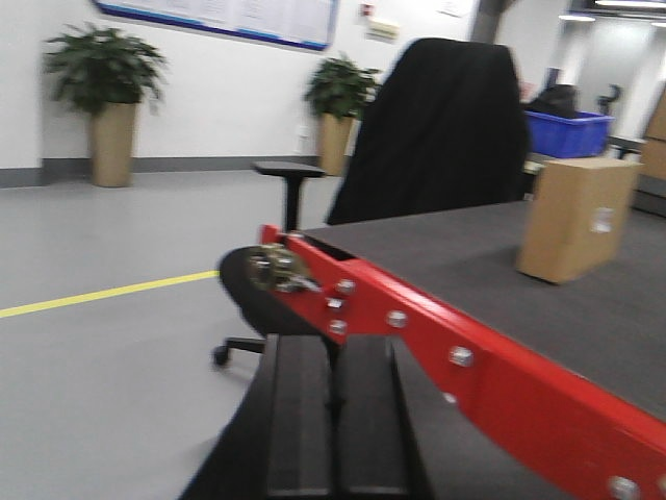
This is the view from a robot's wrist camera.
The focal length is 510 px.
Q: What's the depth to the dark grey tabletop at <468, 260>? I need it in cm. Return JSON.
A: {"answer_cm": 68.8}
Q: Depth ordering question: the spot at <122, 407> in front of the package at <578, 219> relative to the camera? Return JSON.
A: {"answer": false}
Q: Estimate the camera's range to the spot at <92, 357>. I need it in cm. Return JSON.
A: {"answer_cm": 168.1}
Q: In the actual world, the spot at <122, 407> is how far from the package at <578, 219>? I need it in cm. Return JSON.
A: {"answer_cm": 135.9}
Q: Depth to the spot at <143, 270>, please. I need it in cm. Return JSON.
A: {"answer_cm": 227.0}
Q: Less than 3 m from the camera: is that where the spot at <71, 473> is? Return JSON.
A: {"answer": true}
